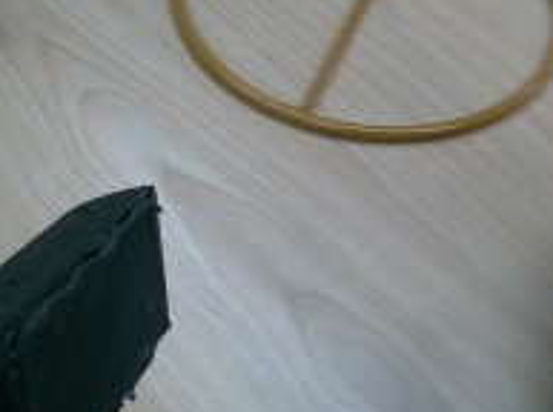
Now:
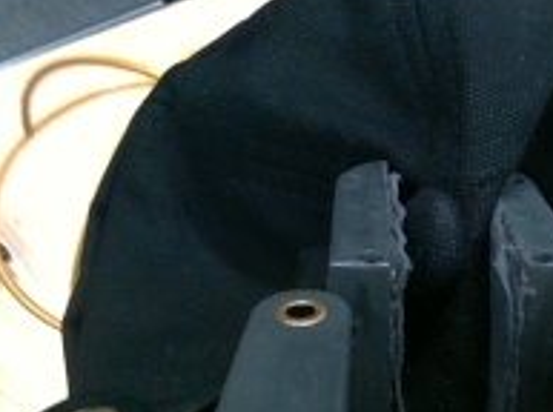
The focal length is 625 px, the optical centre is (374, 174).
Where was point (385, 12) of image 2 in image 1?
moved
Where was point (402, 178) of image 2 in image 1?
moved
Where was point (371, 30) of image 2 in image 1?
moved
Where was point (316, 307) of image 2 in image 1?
on the gripper
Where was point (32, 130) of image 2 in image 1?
out of view
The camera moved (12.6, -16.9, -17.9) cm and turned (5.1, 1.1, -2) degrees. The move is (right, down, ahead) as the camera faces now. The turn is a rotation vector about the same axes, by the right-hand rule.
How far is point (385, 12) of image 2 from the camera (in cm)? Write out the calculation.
Same point in image 1: it moved, so can't triangulate
Depth: about 12.4 cm
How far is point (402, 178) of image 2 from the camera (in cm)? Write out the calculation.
Same point in image 1: it moved, so can't triangulate
Depth: about 10.8 cm
